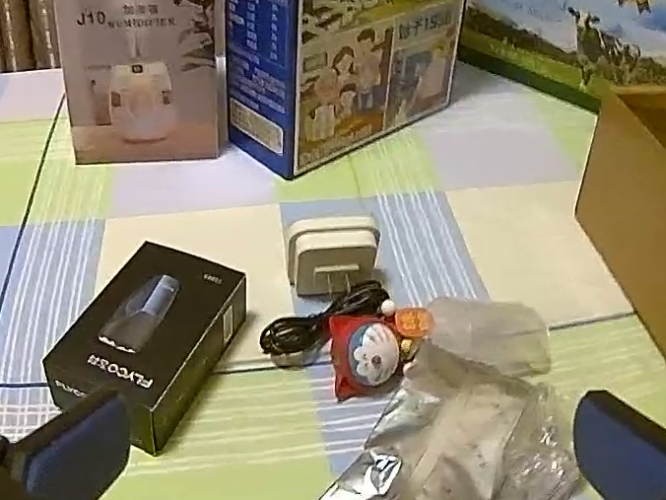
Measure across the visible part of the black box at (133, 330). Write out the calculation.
Actual size ≈ 8.9 cm
Opposite edges: (90, 302), (207, 377)
Size in pixels = √((207 - 90)² + (377 - 302)²) = 139 px
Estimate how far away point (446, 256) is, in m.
0.581
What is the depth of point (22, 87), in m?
0.749
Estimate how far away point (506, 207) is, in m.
0.639
